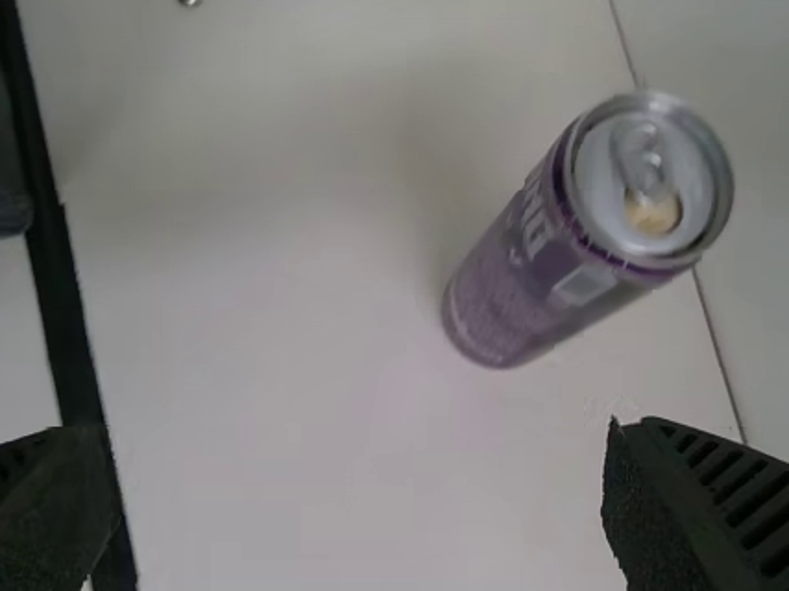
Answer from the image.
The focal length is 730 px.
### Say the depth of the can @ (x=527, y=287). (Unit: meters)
0.253 meters

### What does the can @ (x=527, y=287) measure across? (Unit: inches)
2.0 inches

